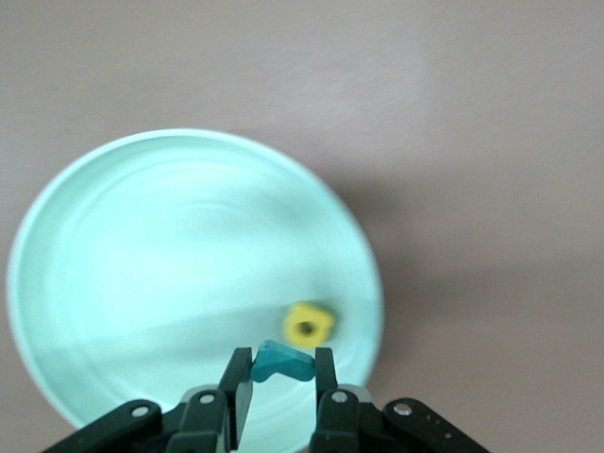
The surface at (172, 413) nearer to the lens than the green plate at pixel (113, 237)? Return JSON. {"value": true}
What's the z-distance of the surface at (570, 177) from the camera? (in mm) Return JSON. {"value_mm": 202}
the surface at (6, 172) further than 490 millimetres from cam
Return JSON. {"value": false}
Say the depth of the surface at (81, 232). (in mm) Return JSON. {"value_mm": 202}
Check whether the distance from the camera to the surface at (495, 111) is below 100 millimetres. Return JSON. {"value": false}
Give me the range from the camera to the surface at (343, 377). (in mm) Return JSON. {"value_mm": 208}
Please determine how far apart the green plate at pixel (113, 237) and the surface at (343, 377) are. (in mm) Return JSON. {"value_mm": 153}
